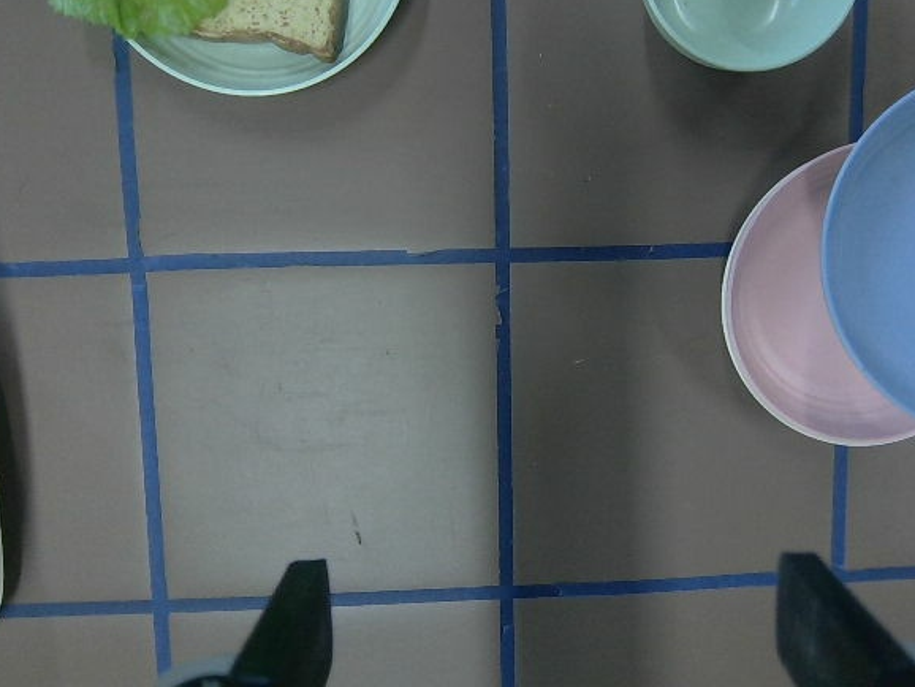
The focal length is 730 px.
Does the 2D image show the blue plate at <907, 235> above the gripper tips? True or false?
True.
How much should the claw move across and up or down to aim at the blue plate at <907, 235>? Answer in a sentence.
Go 242 millimeters to the right and 70 millimeters up.
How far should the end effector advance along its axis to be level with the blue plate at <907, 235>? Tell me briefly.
Still 305 millimeters.
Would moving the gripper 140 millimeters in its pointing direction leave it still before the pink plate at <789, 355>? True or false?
true
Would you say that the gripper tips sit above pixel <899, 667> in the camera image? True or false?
True.
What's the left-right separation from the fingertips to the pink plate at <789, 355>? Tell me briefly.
Estimate: 189 millimeters to the right.
